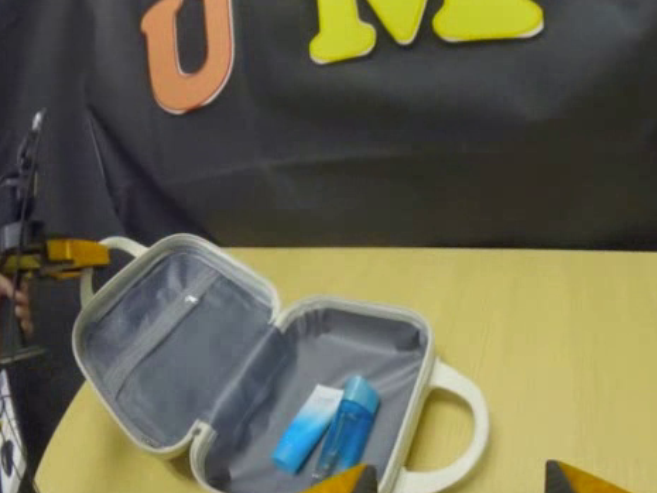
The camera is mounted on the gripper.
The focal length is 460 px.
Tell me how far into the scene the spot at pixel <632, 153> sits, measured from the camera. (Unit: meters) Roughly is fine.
That's 0.50m.
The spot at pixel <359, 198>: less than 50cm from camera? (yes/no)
no
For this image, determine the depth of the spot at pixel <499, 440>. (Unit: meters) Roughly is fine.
Somewhere near 0.39m.
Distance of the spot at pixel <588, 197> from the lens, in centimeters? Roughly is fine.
It's about 57cm away.
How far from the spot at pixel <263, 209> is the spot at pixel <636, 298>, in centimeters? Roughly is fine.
69cm or so.
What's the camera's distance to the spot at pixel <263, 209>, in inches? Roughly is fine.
It's roughly 35in from the lens.
